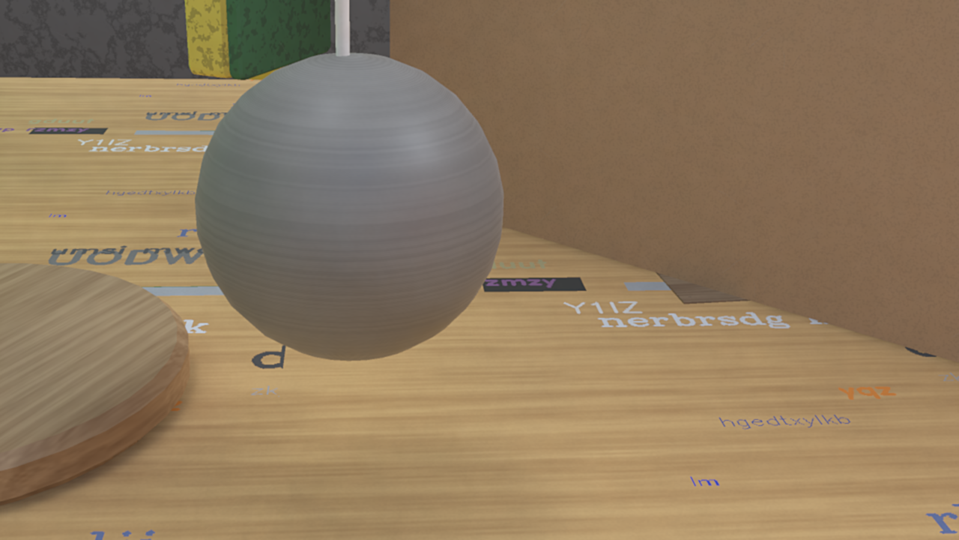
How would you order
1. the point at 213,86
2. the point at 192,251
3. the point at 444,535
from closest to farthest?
the point at 444,535 < the point at 192,251 < the point at 213,86

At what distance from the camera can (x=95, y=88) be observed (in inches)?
26.35

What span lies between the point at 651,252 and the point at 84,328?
20.2 cm

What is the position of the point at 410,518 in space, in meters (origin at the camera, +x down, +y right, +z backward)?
(0.059, -0.016, -0.272)

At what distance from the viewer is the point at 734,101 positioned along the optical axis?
38.4 centimetres

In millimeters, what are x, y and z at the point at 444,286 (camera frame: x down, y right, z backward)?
(3, -7, -230)

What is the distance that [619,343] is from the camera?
0.37 m

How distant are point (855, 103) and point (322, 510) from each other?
208 mm

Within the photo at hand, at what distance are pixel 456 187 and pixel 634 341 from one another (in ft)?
0.52

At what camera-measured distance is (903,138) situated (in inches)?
13.82

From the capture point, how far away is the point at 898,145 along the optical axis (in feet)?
1.16

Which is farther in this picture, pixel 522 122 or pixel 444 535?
pixel 522 122

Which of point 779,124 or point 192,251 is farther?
point 192,251

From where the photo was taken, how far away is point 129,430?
292mm

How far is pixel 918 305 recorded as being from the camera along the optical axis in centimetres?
36.2

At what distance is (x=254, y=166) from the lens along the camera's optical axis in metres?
0.22

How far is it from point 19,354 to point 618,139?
0.22 meters

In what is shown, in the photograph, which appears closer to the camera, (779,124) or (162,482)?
(162,482)

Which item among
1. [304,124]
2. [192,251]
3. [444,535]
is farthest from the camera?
[192,251]

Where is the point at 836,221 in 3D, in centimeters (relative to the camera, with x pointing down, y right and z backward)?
(-1.6, 11.7, -37.2)

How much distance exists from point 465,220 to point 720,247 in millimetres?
195

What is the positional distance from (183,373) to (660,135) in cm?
18.7

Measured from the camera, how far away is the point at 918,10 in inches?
13.30
